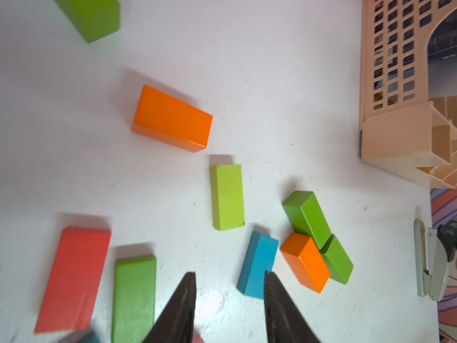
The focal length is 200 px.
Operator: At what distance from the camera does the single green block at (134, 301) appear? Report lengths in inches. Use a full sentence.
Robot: Judging by eye, the single green block at (134, 301) is 6.1 in from the camera.
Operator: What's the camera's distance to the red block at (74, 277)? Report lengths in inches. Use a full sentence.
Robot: The red block at (74, 277) is at a depth of 5.4 in.
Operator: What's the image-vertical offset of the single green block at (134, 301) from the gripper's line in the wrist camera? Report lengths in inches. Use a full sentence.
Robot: Viewed through the wrist-mounted camera, the single green block at (134, 301) is displaced vertically from the gripper's boresight by 2.6 in down.
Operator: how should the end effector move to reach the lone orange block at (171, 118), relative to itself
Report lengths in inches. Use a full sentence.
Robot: I can touch the lone orange block at (171, 118) with my fingertips by moving 1.8 in to the left, 2.0 in up and 3.8 in forward.
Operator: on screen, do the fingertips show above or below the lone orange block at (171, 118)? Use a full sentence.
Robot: The fingertips appear below the lone orange block at (171, 118) in the photo.
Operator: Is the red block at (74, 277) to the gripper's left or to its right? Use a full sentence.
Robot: The red block at (74, 277) lies to the gripper's left.
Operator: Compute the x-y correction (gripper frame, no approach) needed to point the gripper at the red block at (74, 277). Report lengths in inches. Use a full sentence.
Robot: The sideways and vertical offset from the gripper's axis to the red block at (74, 277) is 4.1 in to the left and 1.4 in down.
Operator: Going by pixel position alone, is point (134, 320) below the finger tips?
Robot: Yes.
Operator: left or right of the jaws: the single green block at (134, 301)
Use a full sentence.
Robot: With the gripper as reference, the single green block at (134, 301) sits to the left.
